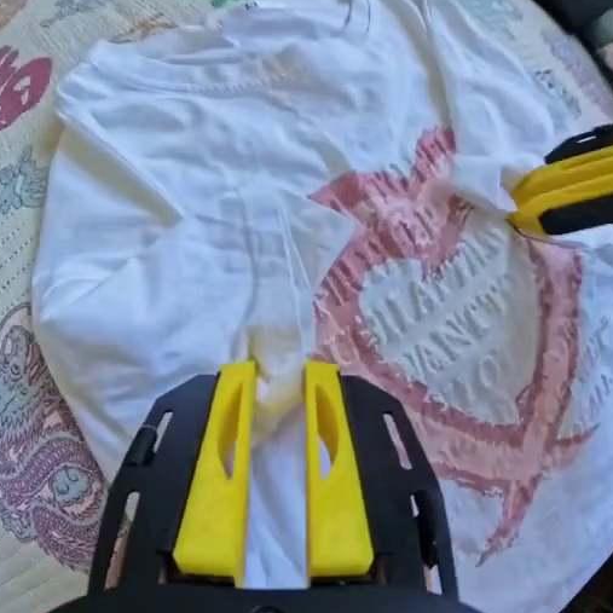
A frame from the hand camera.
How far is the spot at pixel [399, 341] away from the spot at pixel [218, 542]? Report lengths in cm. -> I'd say 16.5cm.
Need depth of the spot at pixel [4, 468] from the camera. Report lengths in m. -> Looks like 0.144m.
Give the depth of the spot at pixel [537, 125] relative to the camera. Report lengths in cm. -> About 26.0cm.
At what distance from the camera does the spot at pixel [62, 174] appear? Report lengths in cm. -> About 17.6cm from the camera.
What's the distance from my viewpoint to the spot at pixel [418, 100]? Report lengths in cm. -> Estimated at 23.0cm.
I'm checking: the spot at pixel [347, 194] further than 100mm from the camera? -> Yes
